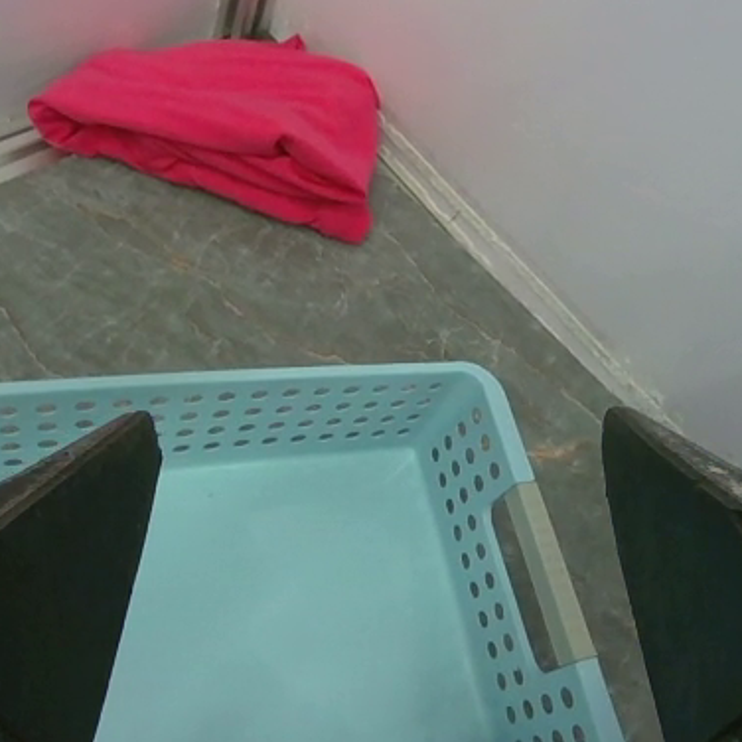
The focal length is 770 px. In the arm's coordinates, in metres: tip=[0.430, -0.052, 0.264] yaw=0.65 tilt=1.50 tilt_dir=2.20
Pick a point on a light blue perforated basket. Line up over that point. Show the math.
Light blue perforated basket: pixel (326, 648)
Spot straight below the gripper: (173, 677)
Gap right in the image: about 0.068 m
Gap up in the image: about 0.017 m
Image right, in the arm's axes = (cos(yaw), sin(yaw)) = (cos(0.65), sin(0.65)) = (0.796, 0.605)
Image up, in the arm's axes = (-sin(yaw), cos(yaw)) = (-0.605, 0.796)
Move = gap right * image right + gap up * image up = 0.068 * (0.796, 0.605) + 0.017 * (-0.605, 0.796) = (0.044, 0.055) m
Target = tip + move = (0.430, -0.052) + (0.044, 0.055) = (0.474, 0.003) m
Distance to move = sqrt(0.044^2 + 0.055^2) = 0.070 m
Lined up already (within 0.02 m)? 0.070 >= 0.02, so no
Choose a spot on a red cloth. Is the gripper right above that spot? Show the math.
Red cloth: pixel (265, 125)
Spot straight below the gripper: (173, 677)
Gap right in the image: about -0.002 m
Gap up in the image: about 0.295 m
Image right, in the arm's axes = (cos(yaw), sin(yaw)) = (cos(0.65), sin(0.65)) = (0.796, 0.605)
Image up, in the arm's axes = (-sin(yaw), cos(yaw)) = (-0.605, 0.796)
Move = gap right * image right + gap up * image up = -0.002 * (0.796, 0.605) + 0.295 * (-0.605, 0.796) = (-0.180, 0.234) m
Target = tip + move = (0.430, -0.052) + (-0.180, 0.234) = (0.250, 0.182) m
Distance to move = sqrt((-0.180)^2 + 0.234^2) = 0.295 m
Lined up (within 0.02 m)? 0.295 >= 0.02, so no
